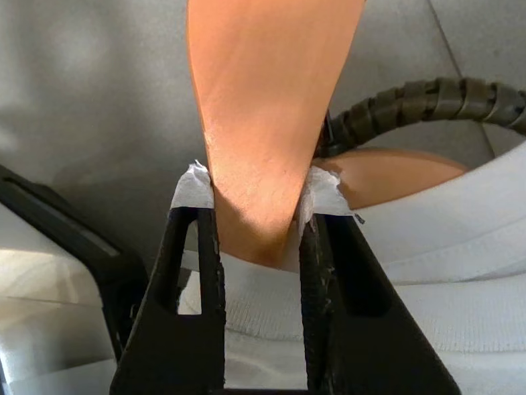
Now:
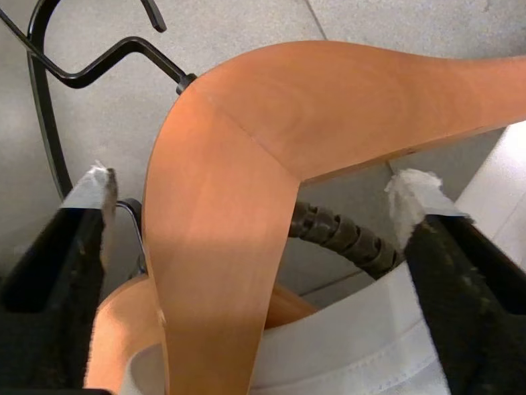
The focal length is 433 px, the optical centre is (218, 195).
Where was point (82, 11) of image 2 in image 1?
out of view
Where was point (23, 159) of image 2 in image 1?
[91, 90]
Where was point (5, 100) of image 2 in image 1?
[75, 29]
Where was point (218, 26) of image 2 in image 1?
out of view
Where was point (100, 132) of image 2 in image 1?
[171, 64]
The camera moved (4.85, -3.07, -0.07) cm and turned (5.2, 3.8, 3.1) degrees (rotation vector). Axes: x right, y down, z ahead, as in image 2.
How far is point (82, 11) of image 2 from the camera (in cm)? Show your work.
In image 1: out of view, so can't triangulate
Estimated depth ≈ 57.2 cm
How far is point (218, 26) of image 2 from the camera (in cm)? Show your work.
In image 1: out of view, so can't triangulate
Estimated depth ≈ 49.6 cm
